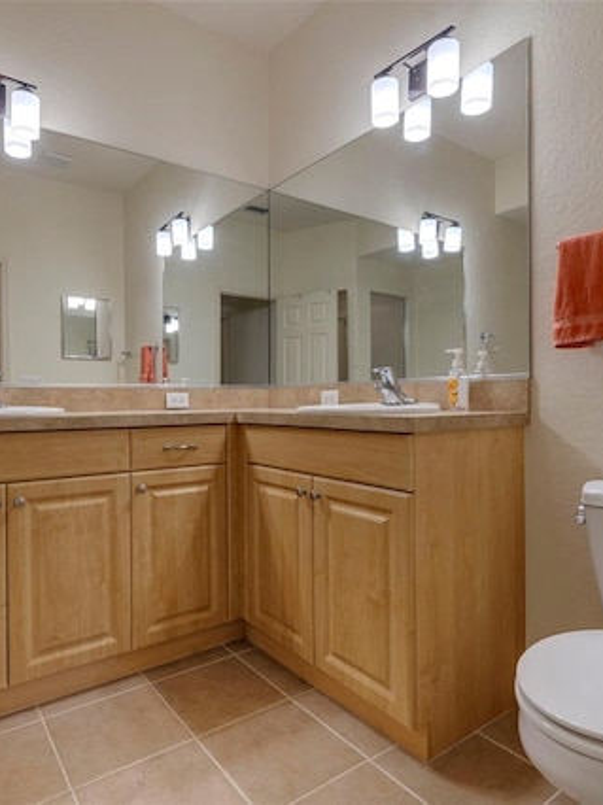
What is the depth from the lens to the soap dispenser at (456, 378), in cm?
170.4
